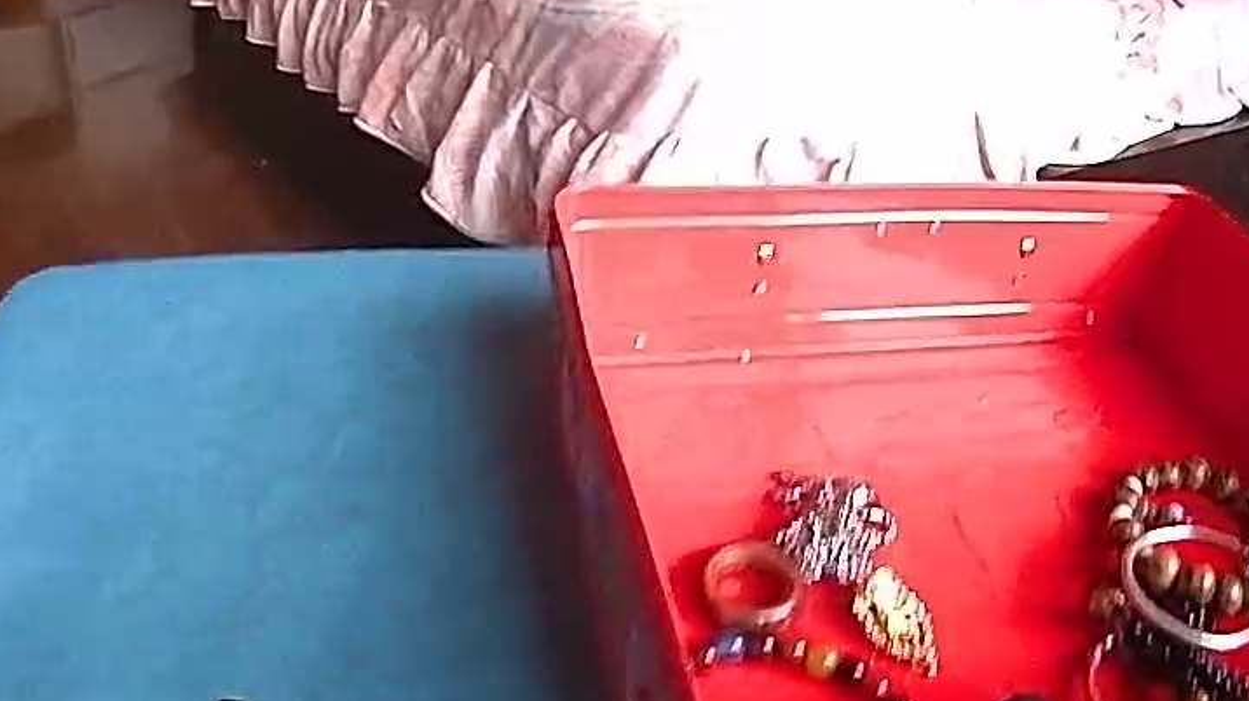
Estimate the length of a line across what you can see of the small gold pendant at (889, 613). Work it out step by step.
Actual size ≈ 3.0 cm
Edges: (860, 584), (938, 662)
Size in the image = √((938 - 860)² + (662 - 584)²) = 110 px
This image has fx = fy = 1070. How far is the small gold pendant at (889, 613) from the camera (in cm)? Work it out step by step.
Distance from the camera = focal length · actual size / size in the image = 1070 · 3.0 / 110 = 29.2 cm
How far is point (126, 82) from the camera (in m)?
2.056
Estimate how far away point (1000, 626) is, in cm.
28.2
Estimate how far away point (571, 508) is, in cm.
30.6
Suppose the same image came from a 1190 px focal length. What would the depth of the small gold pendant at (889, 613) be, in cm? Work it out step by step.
Distance from the camera = focal length · actual size / size in the image = 1190 · 3.0 / 110 = 32.5 cm
